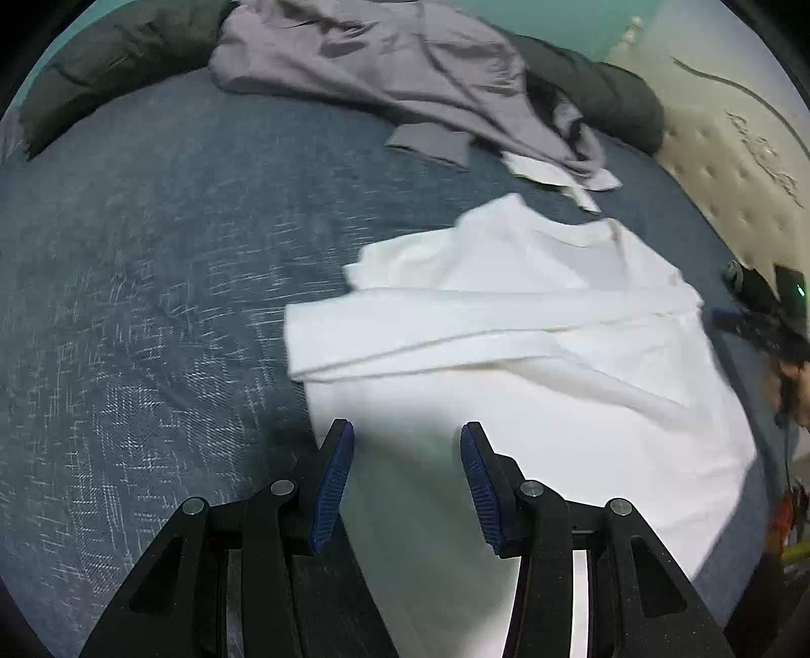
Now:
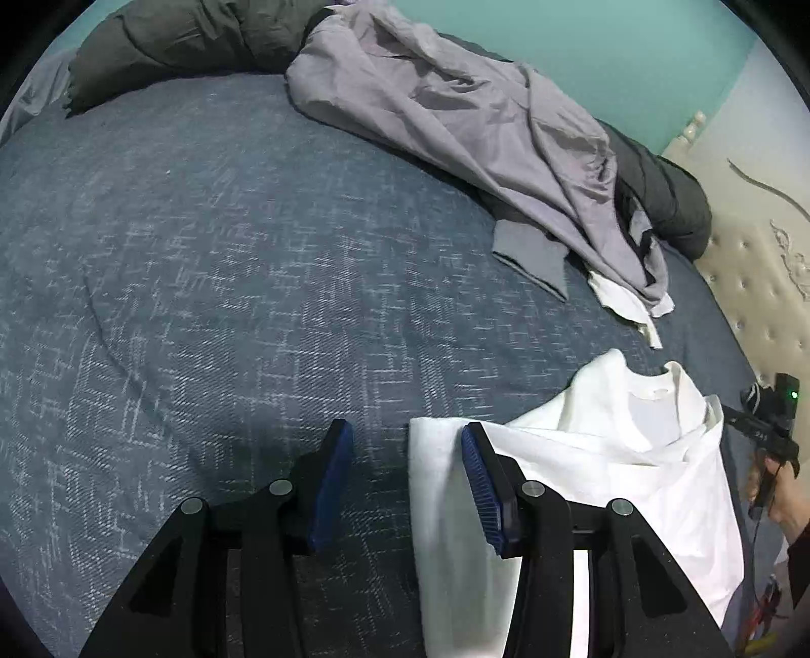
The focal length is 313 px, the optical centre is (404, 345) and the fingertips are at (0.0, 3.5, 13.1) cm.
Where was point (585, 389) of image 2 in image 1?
[478, 224]
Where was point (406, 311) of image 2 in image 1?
[302, 190]
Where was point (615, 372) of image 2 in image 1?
[513, 211]
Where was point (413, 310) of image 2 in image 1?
[308, 189]
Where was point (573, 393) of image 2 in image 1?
[461, 227]
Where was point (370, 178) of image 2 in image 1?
[281, 122]
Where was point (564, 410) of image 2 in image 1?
[451, 240]
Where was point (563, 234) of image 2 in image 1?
[467, 124]
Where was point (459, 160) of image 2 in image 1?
[356, 89]
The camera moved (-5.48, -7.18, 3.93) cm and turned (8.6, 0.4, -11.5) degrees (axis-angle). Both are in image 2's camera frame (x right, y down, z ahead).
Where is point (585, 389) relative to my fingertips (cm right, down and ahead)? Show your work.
Match in image 1: (478, 224)
Lens distortion: too large to triangulate
Estimated depth ≈ 18.0 cm
Right of the camera ≈ 12.0 cm
Down from the camera ≈ 2.9 cm
Offset = (right, down, depth) − fingertips = (12.0, 2.9, 18.0) − (0.0, 3.5, 13.1) = (12.0, -0.6, 4.9) cm
Between the fingers? no
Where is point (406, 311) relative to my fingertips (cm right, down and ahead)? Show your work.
Match in image 1: (302, 190)
Lens distortion: too large to triangulate
Estimated depth ≈ 16.6 cm
Right of the camera = (x − centre x) × depth ÷ focal length = (406 − 404) × 16.6 ÷ 313 = 0.1 cm
Down from the camera = (y − centre y) × depth ÷ focal length = (311 − 345) × 16.6 ÷ 313 = -1.8 cm
Offset = (right, down, depth) − fingertips = (0.1, -1.8, 16.6) − (0.0, 3.5, 13.1) = (0.1, -5.3, 3.5) cm
Between the fingers? no
